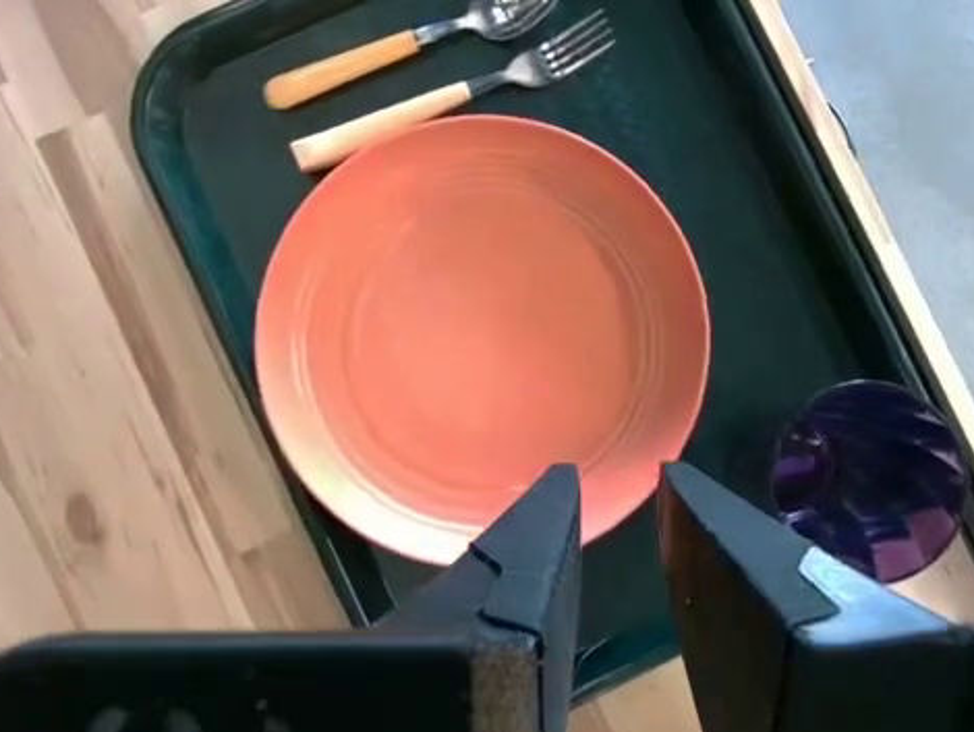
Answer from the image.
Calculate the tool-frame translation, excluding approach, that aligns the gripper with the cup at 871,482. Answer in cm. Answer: Right 16.5 cm; down 13.6 cm
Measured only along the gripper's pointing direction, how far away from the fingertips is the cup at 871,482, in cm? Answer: 23.9 cm
